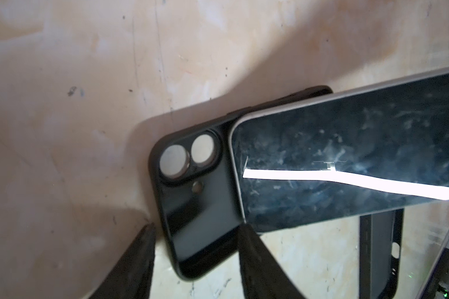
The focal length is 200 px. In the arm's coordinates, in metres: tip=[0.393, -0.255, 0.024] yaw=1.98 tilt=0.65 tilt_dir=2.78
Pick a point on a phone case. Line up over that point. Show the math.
Phone case: at (185, 217)
Spot straight below the gripper: (184, 226)
Offset right in the picture ≈ 0.002 m
Offset up in the picture ≈ 0.004 m
Picture right, in the arm's axes = (cos(yaw), sin(yaw)) = (cos(1.98), sin(1.98)) = (-0.398, 0.917)
Picture up, in the arm's axes = (-sin(yaw), cos(yaw)) = (-0.917, -0.398)
Move = offset right * picture right + offset up * picture up = 0.002 * (-0.398, 0.917) + 0.004 * (-0.917, -0.398) = (-0.004, 0.000) m
Goal = tip + move = (0.393, -0.255) + (-0.004, 0.000) = (0.389, -0.255) m
Distance to move = sqrt((-0.004)^2 + 0.000^2) = 0.004 m
Lined up to begin with (within 0.02 m)? 0.004 < 0.02, so yes
